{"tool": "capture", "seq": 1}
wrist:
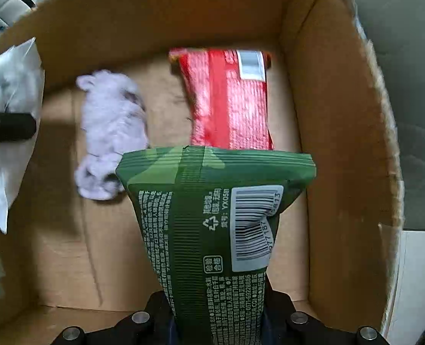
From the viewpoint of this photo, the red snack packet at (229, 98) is 161 mm away.
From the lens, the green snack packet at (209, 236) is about 69 mm away.
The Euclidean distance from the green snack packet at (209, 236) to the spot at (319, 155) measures 110 mm.
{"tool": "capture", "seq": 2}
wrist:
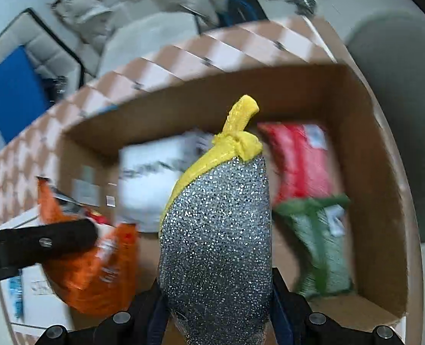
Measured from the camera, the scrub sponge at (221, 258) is 86 mm away.
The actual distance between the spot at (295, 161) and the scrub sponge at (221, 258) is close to 197 mm.
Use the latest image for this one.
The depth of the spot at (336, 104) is 236 mm.
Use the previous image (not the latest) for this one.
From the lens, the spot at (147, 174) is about 78 mm away.
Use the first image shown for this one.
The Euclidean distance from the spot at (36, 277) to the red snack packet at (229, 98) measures 267 mm.
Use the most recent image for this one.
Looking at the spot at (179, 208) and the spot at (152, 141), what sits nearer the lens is the spot at (179, 208).
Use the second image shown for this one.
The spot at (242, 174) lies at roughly 90 mm from the camera.
